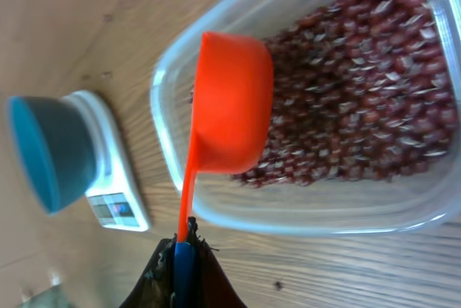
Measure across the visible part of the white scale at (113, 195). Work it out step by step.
Physical size ~ 21.5 cm
Opposite edges: (78, 92), (124, 229)
Size in the image = sqrt((124 - 78)**2 + (229 - 92)**2) = 145 px
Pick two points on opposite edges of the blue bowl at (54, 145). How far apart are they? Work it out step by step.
Physical size ~ 13.7 cm
Opposite edges: (37, 97), (74, 200)
Size in the image = sqrt((74 - 37)**2 + (200 - 97)**2) = 109 px
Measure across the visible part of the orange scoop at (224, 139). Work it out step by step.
Physical size ~ 2.9 cm
Opposite edges: (191, 136), (264, 144)
Size in the image = sqrt((264 - 191)**2 + (144 - 136)**2) = 73 px
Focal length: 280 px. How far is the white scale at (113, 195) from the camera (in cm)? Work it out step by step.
Depth = focal length * physical size / size in the image = 280 * 21.5 / 145 = 41.5 cm
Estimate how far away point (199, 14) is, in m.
0.235
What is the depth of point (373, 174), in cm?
13.2
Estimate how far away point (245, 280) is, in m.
0.279
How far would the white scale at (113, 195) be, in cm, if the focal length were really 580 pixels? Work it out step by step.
Depth = focal length * physical size / size in the image = 580 * 21.5 / 145 = 86.0 cm
